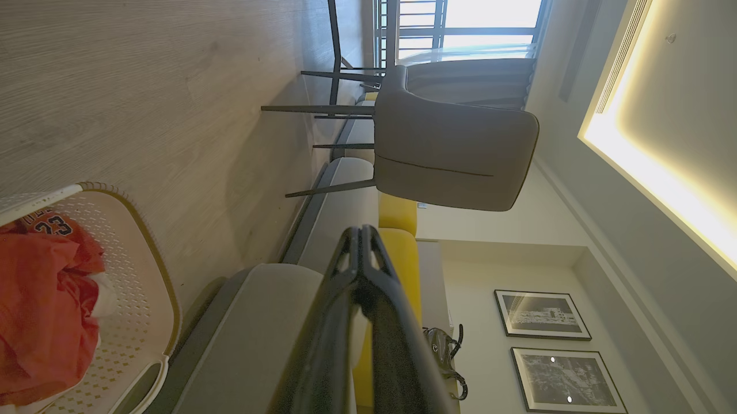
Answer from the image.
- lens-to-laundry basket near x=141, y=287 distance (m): 0.427
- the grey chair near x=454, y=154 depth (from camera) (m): 0.970
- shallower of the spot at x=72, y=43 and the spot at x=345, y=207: spot at x=72, y=43
